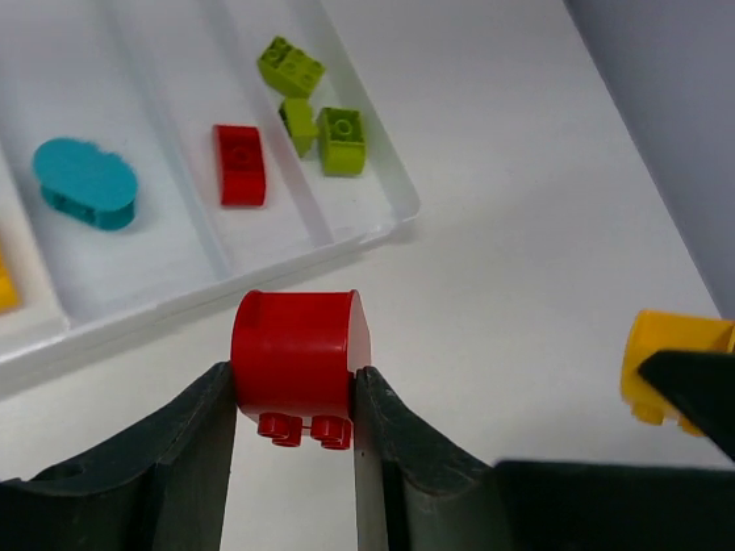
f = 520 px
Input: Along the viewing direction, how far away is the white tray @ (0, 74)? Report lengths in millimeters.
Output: 344
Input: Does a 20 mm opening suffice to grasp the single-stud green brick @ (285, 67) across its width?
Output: no
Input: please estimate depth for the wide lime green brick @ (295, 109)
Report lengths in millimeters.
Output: 376
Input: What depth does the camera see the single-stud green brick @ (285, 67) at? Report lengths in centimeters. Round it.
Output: 39
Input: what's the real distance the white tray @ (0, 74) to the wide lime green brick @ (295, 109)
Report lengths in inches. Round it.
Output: 8
